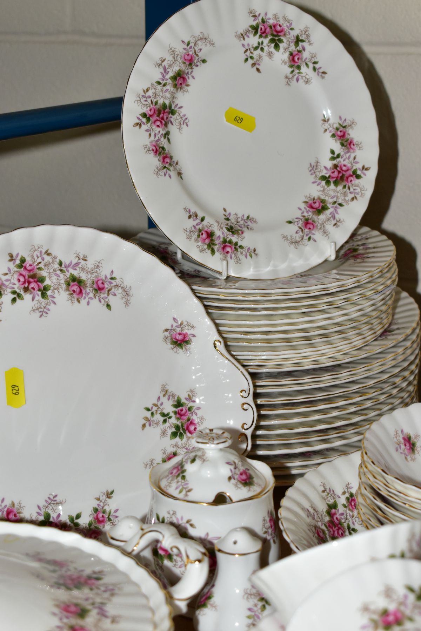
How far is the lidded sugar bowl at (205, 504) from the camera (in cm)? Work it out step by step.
Edge pixels: (210, 429), (211, 562)
Actual size: about 8.8 cm
Size in pixels = sqrt((211 - 210)^2 + (562 - 429)^2) = 133 px
Focal length: about 1460 px
Depth = focal length * actual size / size in pixels = 1460 * 8.8 / 133 = 96.6 cm
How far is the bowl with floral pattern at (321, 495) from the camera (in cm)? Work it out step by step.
Edge pixels: (359, 451), (294, 551)
Actual size: about 8.3 cm
Size in pixels = sqrt((359 - 294)^2 + (551 - 451)^2) = 119 px
Depth = focal length * actual size / size in pixels = 1460 * 8.3 / 119 = 101.8 cm
